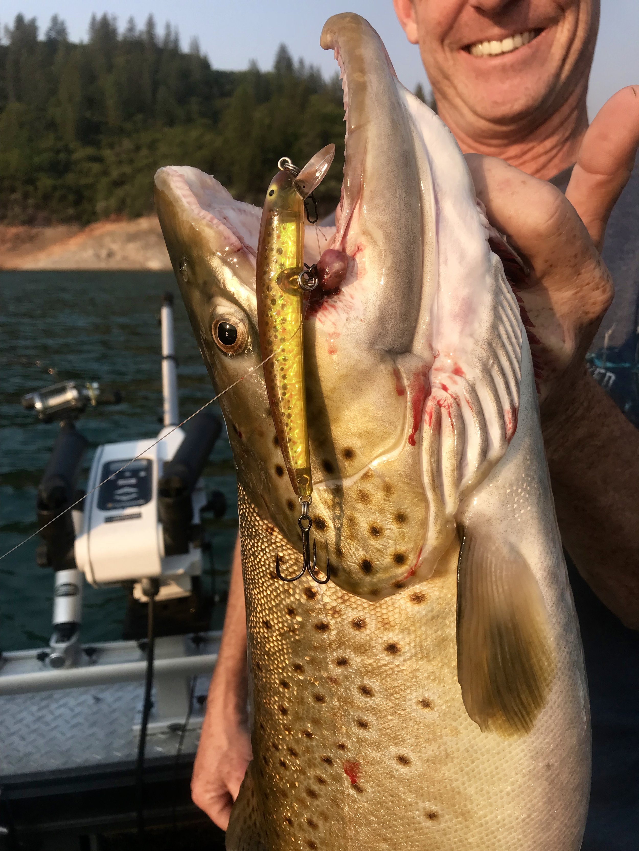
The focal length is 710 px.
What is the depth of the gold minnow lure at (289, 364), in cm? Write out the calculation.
Edges: (297, 168), (291, 581)
Actual size ≈ 14.5 cm
Apparent size = √((297 − 291)² + (581 − 168)²) = 413 px
Distance = focal length × actual size / apparent size = 710 × 14.5 / 413 = 24.9 cm
